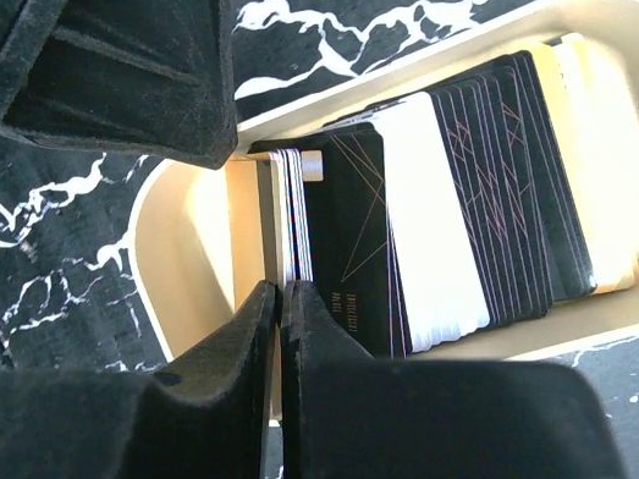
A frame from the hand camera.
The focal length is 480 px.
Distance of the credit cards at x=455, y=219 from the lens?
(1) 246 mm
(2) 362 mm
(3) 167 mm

(3) 167 mm

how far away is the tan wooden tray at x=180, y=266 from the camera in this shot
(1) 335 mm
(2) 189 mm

(2) 189 mm

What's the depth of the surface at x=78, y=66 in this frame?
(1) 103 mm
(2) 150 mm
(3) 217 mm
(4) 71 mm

(1) 103 mm

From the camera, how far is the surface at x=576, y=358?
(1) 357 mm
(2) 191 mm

(2) 191 mm

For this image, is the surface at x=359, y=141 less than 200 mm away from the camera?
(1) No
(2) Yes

(2) Yes

